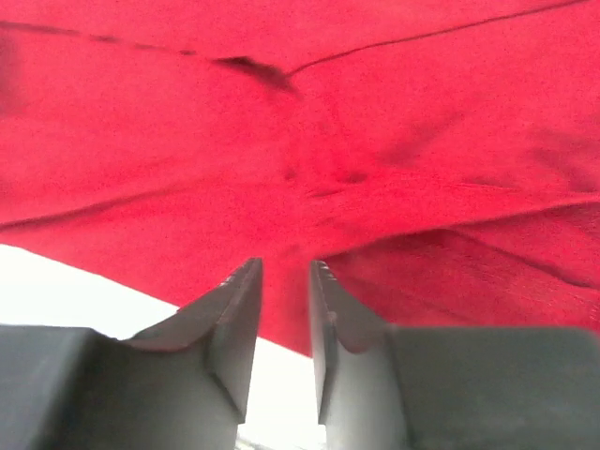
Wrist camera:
### Does the photo show a red cloth? (yes/no)
Yes

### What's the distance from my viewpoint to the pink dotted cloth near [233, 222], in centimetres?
I don't see the pink dotted cloth anywhere in the frame.

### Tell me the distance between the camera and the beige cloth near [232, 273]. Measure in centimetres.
I don't see any beige cloth in this image.

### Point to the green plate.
This photo doesn't show any green plate.

